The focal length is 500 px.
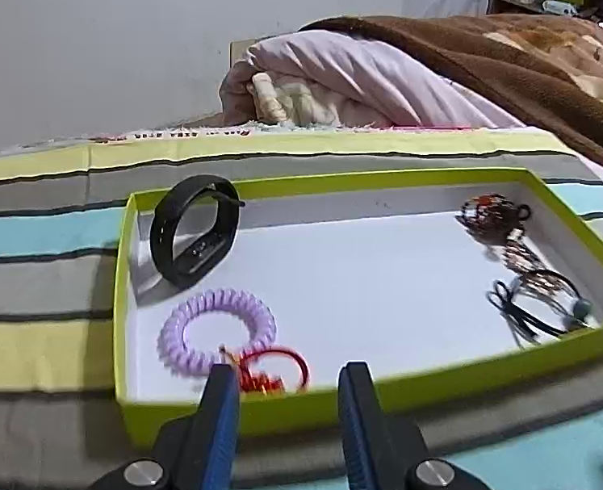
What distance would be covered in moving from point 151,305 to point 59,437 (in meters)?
0.087

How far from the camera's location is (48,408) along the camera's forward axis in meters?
0.195

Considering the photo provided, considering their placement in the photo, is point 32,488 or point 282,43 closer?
point 32,488

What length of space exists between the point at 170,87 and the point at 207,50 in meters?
0.153

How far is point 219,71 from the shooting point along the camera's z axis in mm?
1402

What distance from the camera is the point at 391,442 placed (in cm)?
8.6

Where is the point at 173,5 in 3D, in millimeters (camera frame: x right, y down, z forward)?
(-337, -643, 1189)

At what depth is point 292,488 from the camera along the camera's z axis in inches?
7.10

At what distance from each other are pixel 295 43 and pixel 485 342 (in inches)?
21.78

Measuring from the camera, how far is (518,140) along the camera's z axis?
0.444m

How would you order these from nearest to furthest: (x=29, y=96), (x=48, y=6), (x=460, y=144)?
(x=460, y=144) < (x=48, y=6) < (x=29, y=96)

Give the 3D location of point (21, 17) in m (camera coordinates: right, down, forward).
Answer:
(-0.646, -0.533, 0.933)

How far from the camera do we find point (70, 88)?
43.94 inches

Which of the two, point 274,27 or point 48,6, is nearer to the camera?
point 48,6

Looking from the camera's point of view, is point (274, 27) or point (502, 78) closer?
point (502, 78)

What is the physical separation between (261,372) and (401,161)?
237 mm

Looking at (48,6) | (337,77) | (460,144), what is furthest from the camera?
(48,6)

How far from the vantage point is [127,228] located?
261 mm

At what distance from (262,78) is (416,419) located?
583 millimetres

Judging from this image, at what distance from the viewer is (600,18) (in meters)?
1.876

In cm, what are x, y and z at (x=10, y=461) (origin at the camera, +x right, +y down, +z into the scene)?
(-12.4, 9.2, 17.1)

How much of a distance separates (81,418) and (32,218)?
0.173 meters

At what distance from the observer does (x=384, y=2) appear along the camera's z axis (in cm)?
170.5
